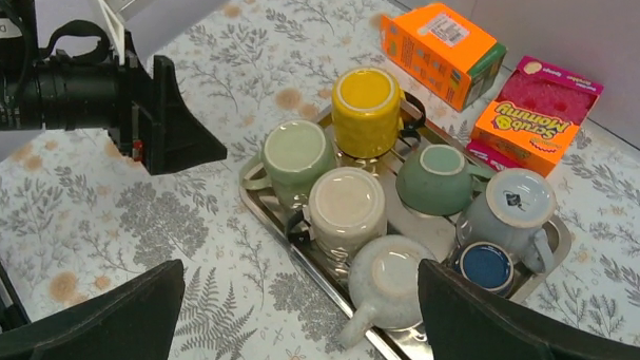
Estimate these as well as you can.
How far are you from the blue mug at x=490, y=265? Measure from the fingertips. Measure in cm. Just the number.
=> 31.2
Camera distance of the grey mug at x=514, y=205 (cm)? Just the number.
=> 41.3
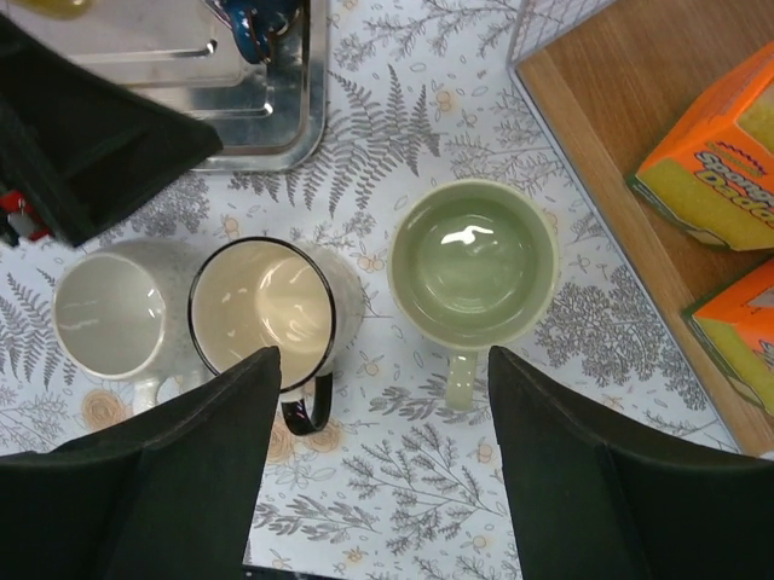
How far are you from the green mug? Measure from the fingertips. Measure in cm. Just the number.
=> 18.7
